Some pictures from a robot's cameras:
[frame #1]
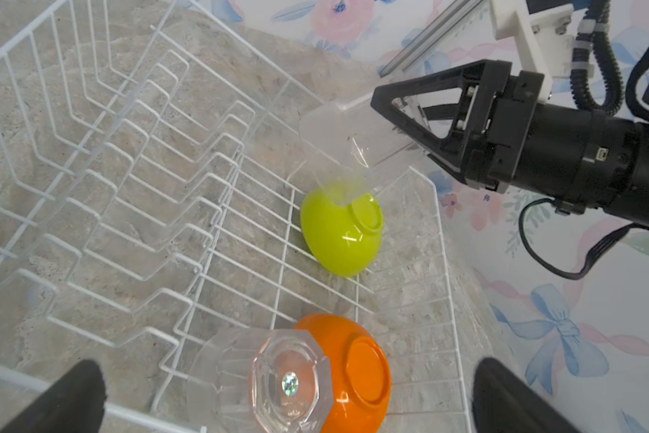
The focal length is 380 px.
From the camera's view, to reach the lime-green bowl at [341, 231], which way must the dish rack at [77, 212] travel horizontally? Right.
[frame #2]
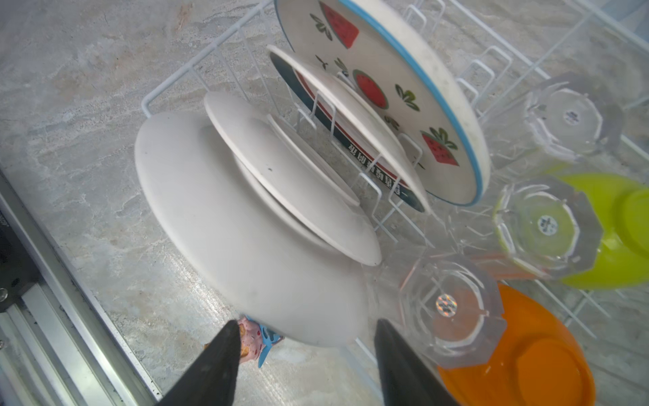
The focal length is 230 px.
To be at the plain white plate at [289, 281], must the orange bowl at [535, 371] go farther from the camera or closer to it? Closer.
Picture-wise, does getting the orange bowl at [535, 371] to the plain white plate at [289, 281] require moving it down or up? Up.
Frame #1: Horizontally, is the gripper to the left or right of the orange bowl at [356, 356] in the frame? Left.
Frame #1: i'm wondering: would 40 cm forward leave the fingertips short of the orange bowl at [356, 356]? No.
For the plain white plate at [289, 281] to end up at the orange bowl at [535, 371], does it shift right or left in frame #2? Right.
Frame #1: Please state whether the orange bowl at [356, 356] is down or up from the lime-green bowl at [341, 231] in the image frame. Down.
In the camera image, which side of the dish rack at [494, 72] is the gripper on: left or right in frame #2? Left.
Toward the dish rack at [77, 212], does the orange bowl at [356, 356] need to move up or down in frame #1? Up.
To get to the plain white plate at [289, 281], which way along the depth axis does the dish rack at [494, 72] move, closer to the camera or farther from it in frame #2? Closer.
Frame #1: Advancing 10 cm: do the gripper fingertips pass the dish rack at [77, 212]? No.
